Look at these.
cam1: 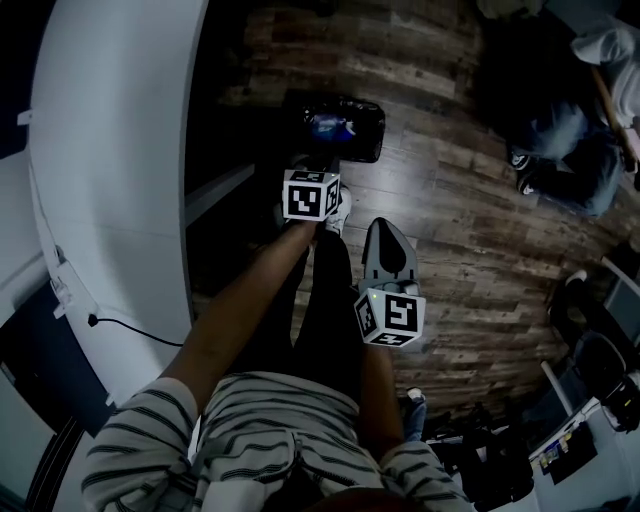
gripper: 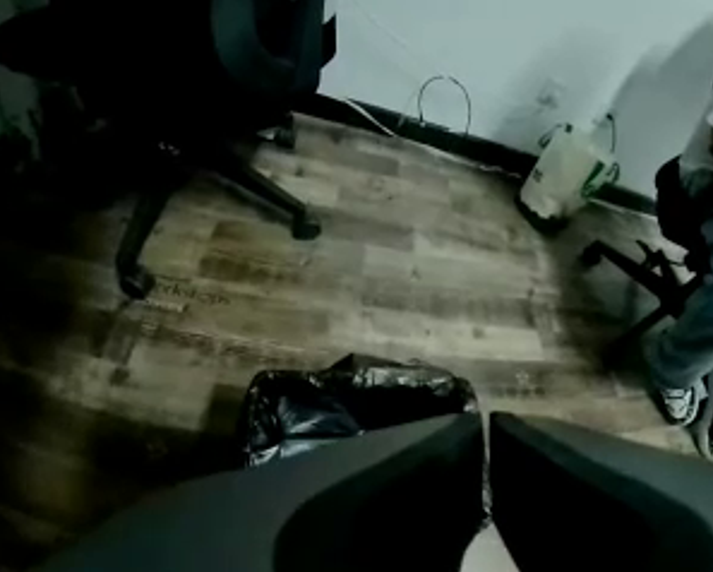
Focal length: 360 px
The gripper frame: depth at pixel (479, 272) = 97.4 cm.
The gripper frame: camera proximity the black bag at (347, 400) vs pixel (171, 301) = The black bag at (347, 400).
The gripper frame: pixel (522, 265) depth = 102.3 cm.
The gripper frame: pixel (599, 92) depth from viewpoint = 96.7 cm.
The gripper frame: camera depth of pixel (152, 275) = 80.6 cm.
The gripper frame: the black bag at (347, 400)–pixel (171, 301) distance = 50.4 cm.
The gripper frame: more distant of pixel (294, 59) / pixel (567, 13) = Pixel (567, 13).
